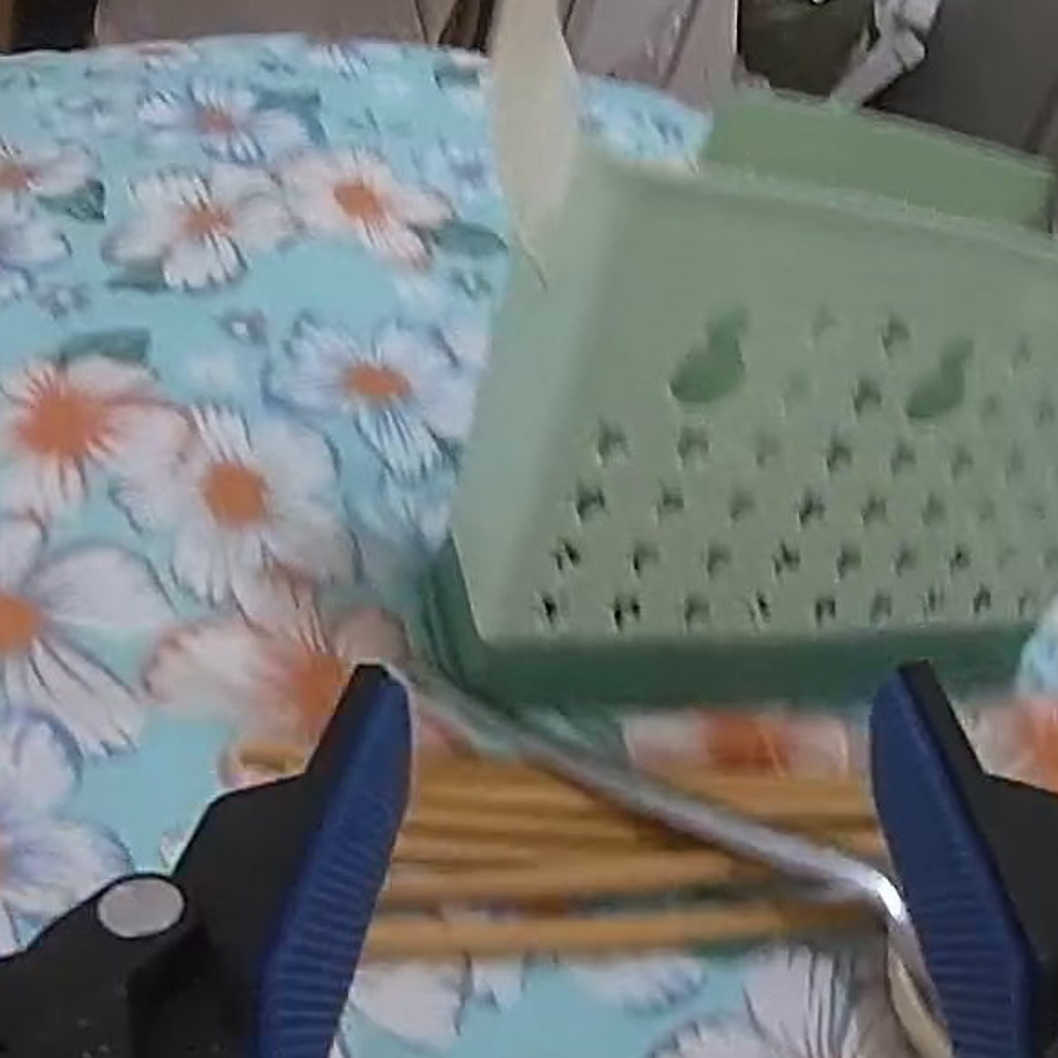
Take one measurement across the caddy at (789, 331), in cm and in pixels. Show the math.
True size: about 16.3 cm
Endpoints: (632, 703), (881, 117)
Apparent size = sqrt((881 - 632)^2 + (703 - 117)^2) = 637 px
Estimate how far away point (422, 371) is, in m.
0.350
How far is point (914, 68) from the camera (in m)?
2.344
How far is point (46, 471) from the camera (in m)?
0.262
